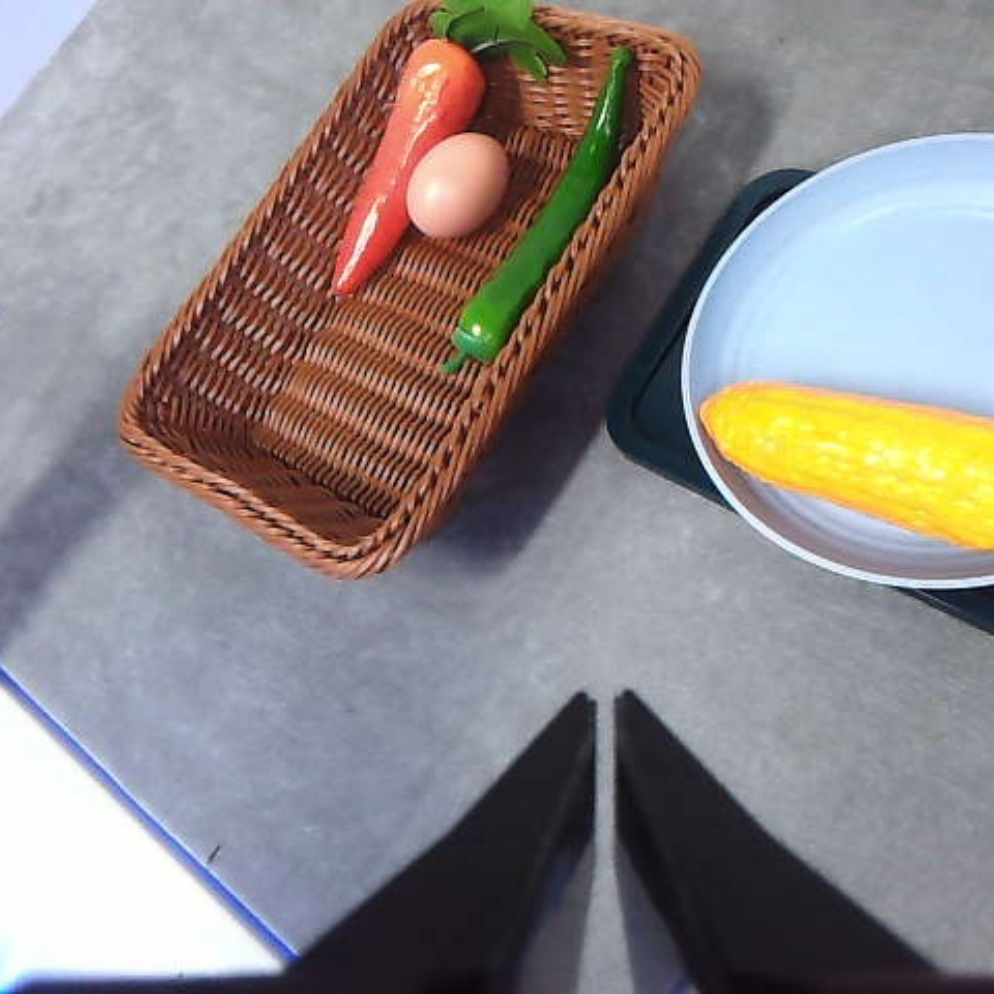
Left/right direction to push the carrot to the corn: right.
In the photo, the pale egg appears, relative to the basket at pixel [301, 404], more to the right.
the depth move for the corn to reach the basket at pixel [301, 404], relative to the camera, is farther
In image terms, the vertical direction the corn must move to reach the pale egg is up.
the on-screen vertical direction for getting the basket at pixel [301, 404] to the carrot is up
